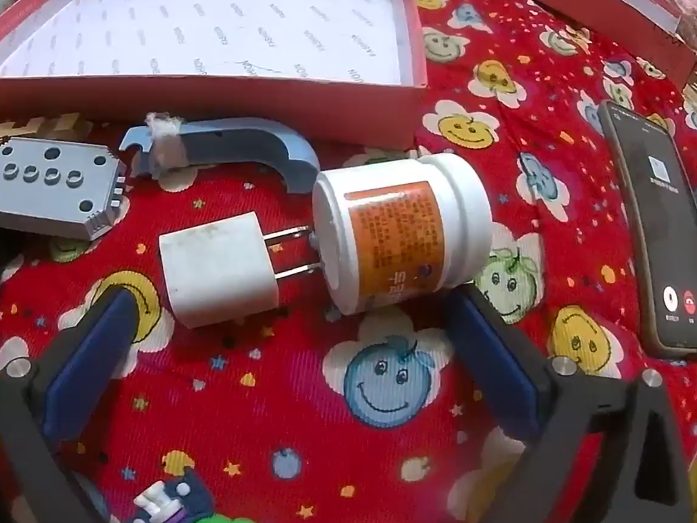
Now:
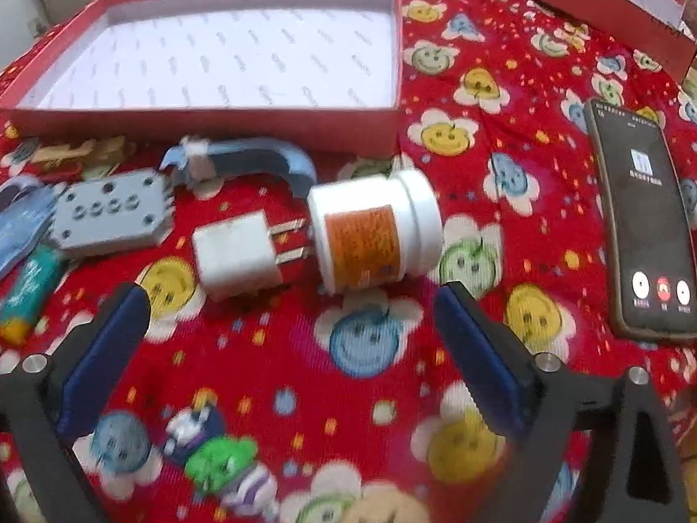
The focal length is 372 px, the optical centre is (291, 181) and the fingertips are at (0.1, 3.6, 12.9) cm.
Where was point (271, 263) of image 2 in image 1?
[266, 278]
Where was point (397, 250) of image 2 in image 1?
[440, 245]
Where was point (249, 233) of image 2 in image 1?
[236, 239]
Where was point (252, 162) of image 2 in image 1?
[236, 147]
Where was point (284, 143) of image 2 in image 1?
[276, 126]
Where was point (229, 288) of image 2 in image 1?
[209, 312]
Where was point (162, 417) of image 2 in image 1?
[123, 478]
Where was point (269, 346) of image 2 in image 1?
[263, 389]
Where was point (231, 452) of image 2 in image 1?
out of view
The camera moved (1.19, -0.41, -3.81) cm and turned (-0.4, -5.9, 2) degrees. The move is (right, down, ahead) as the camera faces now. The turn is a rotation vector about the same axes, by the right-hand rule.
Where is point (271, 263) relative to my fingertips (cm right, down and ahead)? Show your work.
In image 1: (266, 278)
Lens distortion: small
With the camera's turn undone = (266, 278) rotated by (0.4, 5.9, -2) degrees = (308, 275)
Shift in x = 308 - 271 = 37 px
Pixels from centre = 308 - 291 = 17 px
Depth = (focal length × move right - pixels from centre × move ahead) / shift = (372 × 1.19 - 17 × (-3.81)) / 37 = (442.68 - (-64.77)) / 37 = 507.45 / 37 = 13.7 cm
Right of the camera = (x - centre x) × depth / focal length = (271 - 291) × 13.7 / 372 = -0.7 cm
Down from the camera = (y - centre y) × depth / focal length = (263 - 181) × 13.7 / 372 = 3.0 cm
Offset = (right, down, depth) - fingertips = (-0.7, 3.0, 13.7) - (0.1, 3.6, 12.9) = (-0.8, -0.6, 0.8) cm
Between the fingers? maybe
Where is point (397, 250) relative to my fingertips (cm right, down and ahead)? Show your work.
In image 1: (440, 245)
Lens distortion: small
With the camera's turn undone = (440, 245) rotated by (0.4, 5.9, -2) degrees = (489, 239)
Shift in x = 489 - 397 = 92 px
Pixels from centre = 489 - 291 = 198 px
Depth = (focal length × move right - pixels from centre × move ahead) / shift = (372 × 1.19 - 198 × (-3.81)) / 92 = (442.68 - (-754.38)) / 92 = 1197.06 / 92 = 13.0 cm
Right of the camera ≈ 3.9 cm
Down from the camera ≈ 2.5 cm
Offset = (right, down, depth) - fingertips = (3.9, 2.5, 13.0) - (0.1, 3.6, 12.9) = (3.8, -1.1, 0.1) cm
Between the fingers? maybe
